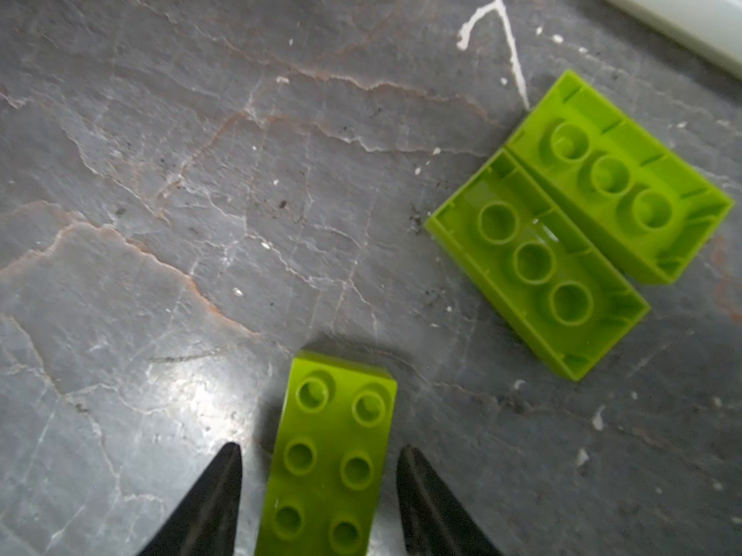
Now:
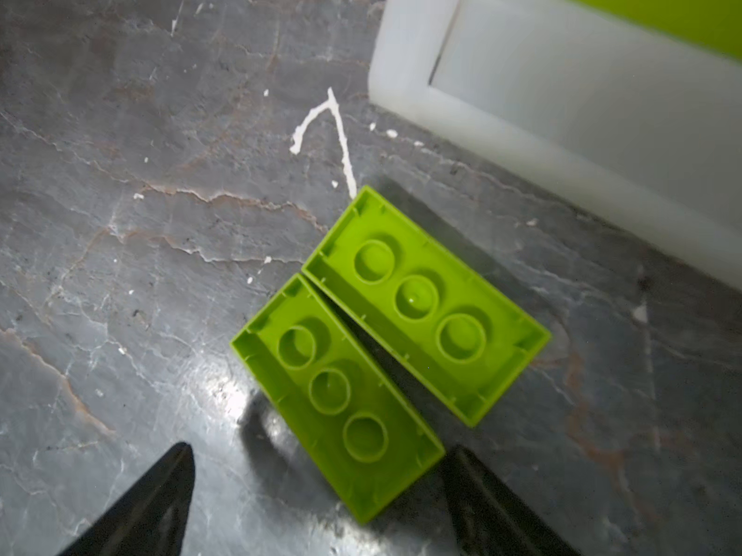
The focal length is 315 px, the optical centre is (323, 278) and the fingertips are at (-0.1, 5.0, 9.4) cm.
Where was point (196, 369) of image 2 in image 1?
[359, 262]
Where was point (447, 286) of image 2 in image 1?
[638, 166]
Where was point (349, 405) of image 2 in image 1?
[553, 274]
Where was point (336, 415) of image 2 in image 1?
[542, 284]
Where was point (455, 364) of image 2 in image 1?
[649, 233]
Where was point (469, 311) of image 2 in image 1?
[659, 187]
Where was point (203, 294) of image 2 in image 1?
[365, 184]
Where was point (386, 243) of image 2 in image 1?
[581, 127]
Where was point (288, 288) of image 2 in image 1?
[493, 164]
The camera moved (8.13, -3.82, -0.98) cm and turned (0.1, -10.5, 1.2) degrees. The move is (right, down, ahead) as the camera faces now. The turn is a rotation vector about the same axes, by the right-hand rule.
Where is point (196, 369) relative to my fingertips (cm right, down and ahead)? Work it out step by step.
Same point in image 1: (359, 262)
Lens distortion: small
With the camera's turn undone = (359, 262) rotated by (-0.1, 10.5, -1.2) degrees = (419, 261)
Shift in x = 419 - 196 = 223 px
Pixels from centre = 419 - 323 = 96 px
Depth = (focal length * move right - pixels from centre * move ahead) / shift = (315 * 8.13 - 96 * (-0.98)) / 223 = (2560.95 - (-94.08)) / 223 = 2655.03 / 223 = 11.9 cm
Right of the camera ≈ -4.8 cm
Down from the camera ≈ 3.2 cm
Offset = (right, down, depth) - fingertips = (-4.8, 3.2, 11.9) - (-0.1, 5.0, 9.4) = (-4.7, -1.8, 2.5) cm
Between the fingers? no
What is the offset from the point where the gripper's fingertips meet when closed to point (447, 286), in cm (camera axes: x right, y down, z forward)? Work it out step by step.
Same point in image 1: (638, 166)
Lens distortion: small
With the camera's turn undone = (638, 166) rotated by (-0.1, 10.5, -1.2) degrees = (778, 130)
Shift in x = 778 - 447 = 331 px
Pixels from centre = 778 - 323 = 455 px
Depth = (focal length * move right - pixels from centre * move ahead) / shift = (315 * 8.13 - 455 * (-0.98)) / 331 = (2560.95 - (-445.9)) / 331 = 3006.85 / 331 = 9.1 cm
Right of the camera = (x - centre x) * depth / focal length = (447 - 323) * 9.1 / 315 = 3.6 cm
Down from the camera = (y - centre y) * depth / focal length = (286 - 278) * 9.1 / 315 = 0.2 cm
Offset = (right, down, depth) - fingertips = (3.6, 0.2, 9.1) - (-0.1, 5.0, 9.4) = (3.7, -4.8, -0.3) cm
Between the fingers? no
